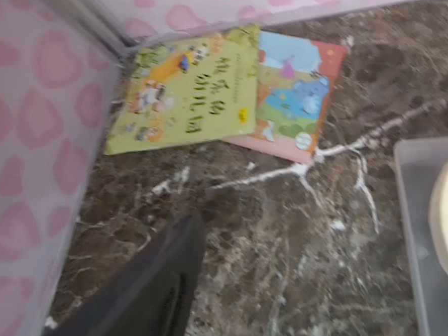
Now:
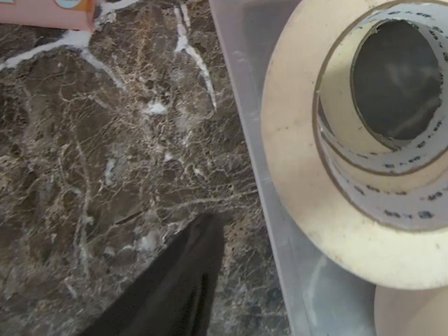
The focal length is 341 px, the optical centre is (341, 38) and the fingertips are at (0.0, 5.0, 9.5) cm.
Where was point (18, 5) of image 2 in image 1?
[276, 143]
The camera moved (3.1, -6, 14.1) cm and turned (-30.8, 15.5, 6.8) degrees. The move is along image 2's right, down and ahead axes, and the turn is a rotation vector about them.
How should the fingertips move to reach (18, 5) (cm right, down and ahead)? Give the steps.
Match in image 1: (276, 143)
Lens distortion: small
Corrected for the turn = (276, 143) rotated by (30.8, -15.5, -6.8) degrees = (176, -31)
Shift in x = 176 - 18 = 158 px
Pixels from centre = 176 - 341 = -165 px
Depth = (focal length × move right - pixels from centre × move ahead) / shift = (341 × 3.1 - (-165) × 14.1) / 158 = (1057.1 - (-2326.5)) / 158 = 3383.6 / 158 = 21.4 cm
Right of the camera = (x - centre x) × depth / focal length = (18 - 341) × 21.4 / 341 = -20.3 cm
Down from the camera = (y - centre y) × depth / focal length = (5 - 38) × 21.4 / 341 = -2.1 cm
From the fingertips = (right, down, depth) - fingertips = (-20.3, -2.1, 21.4) - (0.0, 5.0, 9.5) = (-20.3, -7.1, 11.9) cm
Would the fingertips close on that exact spot? no
